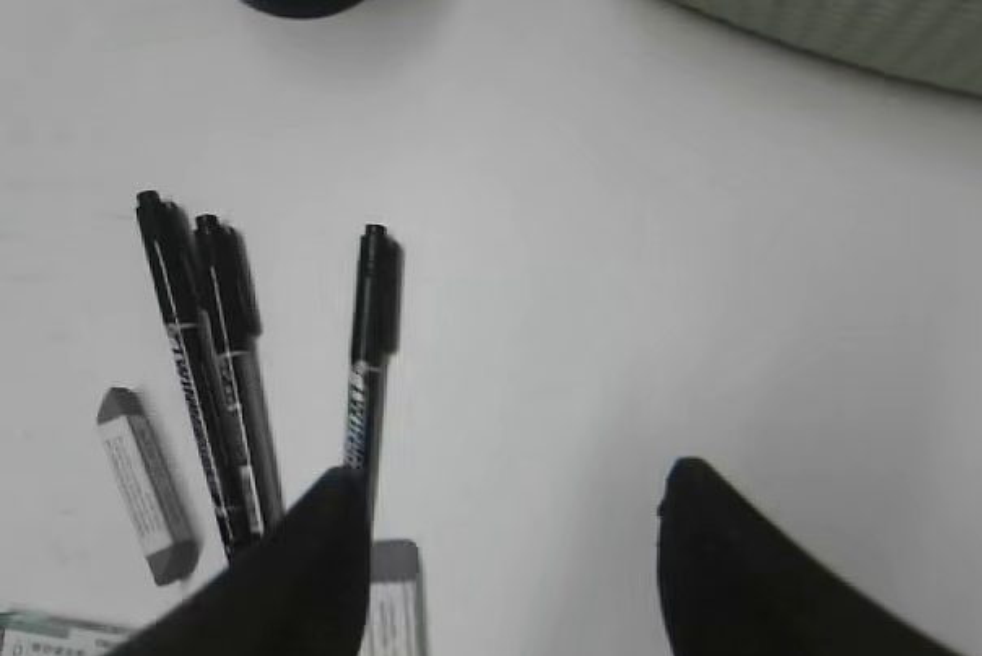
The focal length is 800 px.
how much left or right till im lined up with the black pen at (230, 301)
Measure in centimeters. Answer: Maybe 9.0 cm to the left.
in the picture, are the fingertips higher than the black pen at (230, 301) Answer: No.
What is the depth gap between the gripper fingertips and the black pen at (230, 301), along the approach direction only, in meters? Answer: Still 0.148 m.
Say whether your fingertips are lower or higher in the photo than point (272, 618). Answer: In the photo, the fingertips appear higher than point (272, 618).
